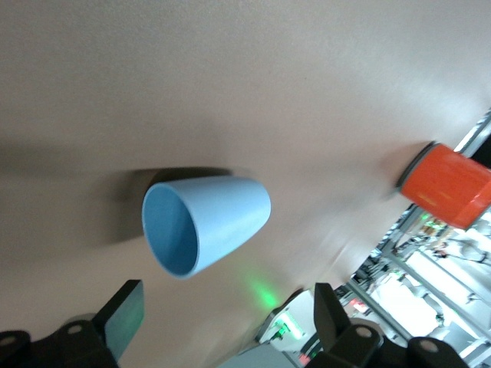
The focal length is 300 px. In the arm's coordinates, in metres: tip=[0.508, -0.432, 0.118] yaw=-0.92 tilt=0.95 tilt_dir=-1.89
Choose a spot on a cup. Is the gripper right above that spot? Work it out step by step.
Cup: at (205, 223)
Going straight down, the gripper lands at: (134, 176)
Error right in the picture ≈ 0.021 m
Error up in the picture ≈ -0.009 m
Picture right, in the arm's axes = (cos(yaw), sin(yaw)) = (cos(-0.92), sin(-0.92)) = (0.606, -0.796)
Picture up, in the arm's axes = (-sin(yaw), cos(yaw)) = (0.796, 0.606)
Move = error right × picture right + error up × picture up = 0.021 × (0.606, -0.796) + (-0.009) × (0.796, 0.606) = (0.006, -0.022) m
Target = tip + move = (0.508, -0.432) + (0.006, -0.022) = (0.514, -0.454) m
Length of the move = √(0.006² + (-0.022)²) = 0.023 m
Lined up (within 0.02 m)? 0.023 ≥ 0.02, so no
